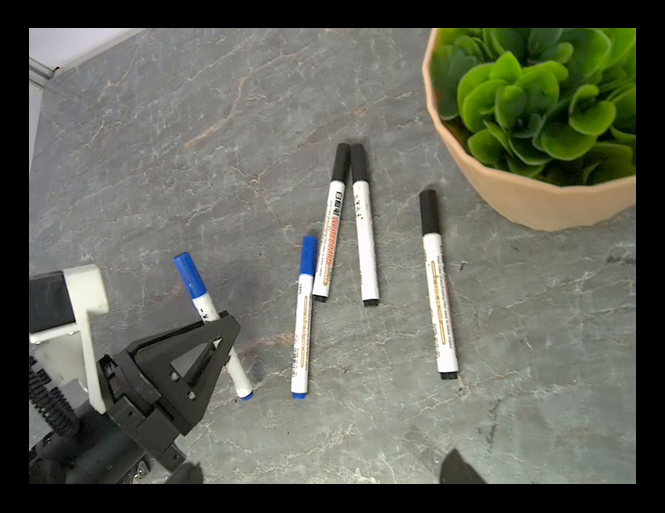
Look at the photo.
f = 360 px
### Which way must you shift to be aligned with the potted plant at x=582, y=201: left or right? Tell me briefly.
For alignment with the potted plant at x=582, y=201, the direction of travel is right.

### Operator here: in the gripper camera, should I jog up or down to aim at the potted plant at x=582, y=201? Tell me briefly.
In the gripper's camera frame, the direction toward the potted plant at x=582, y=201 is up.

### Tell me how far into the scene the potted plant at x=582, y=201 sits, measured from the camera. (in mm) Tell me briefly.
From the viewpoint of this photo, the potted plant at x=582, y=201 is 153 mm away.

